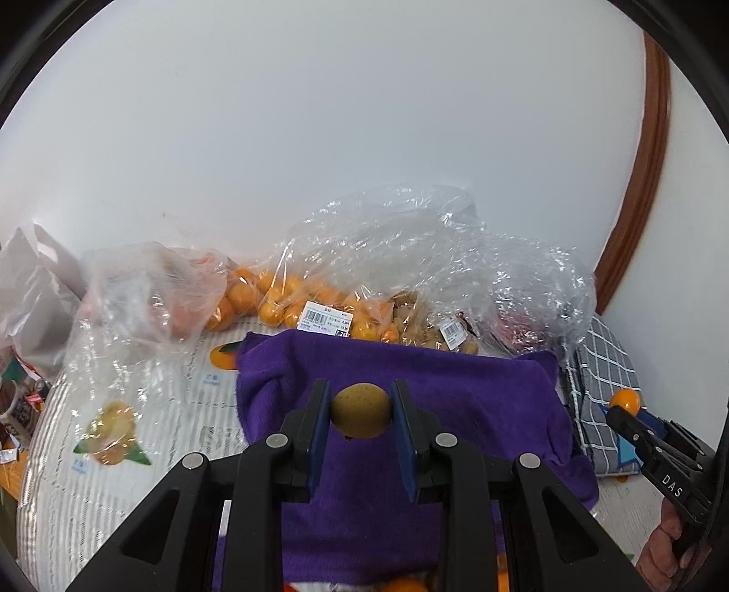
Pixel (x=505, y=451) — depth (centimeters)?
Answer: about 23.8 cm
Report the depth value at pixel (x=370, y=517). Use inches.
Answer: about 6.8 in
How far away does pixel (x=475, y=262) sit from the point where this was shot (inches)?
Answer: about 13.9 in
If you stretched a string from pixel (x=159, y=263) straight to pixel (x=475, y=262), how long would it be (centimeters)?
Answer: about 38.0 cm
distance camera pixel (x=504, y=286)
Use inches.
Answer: about 14.2 in
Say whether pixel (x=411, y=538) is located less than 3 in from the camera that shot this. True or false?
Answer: false
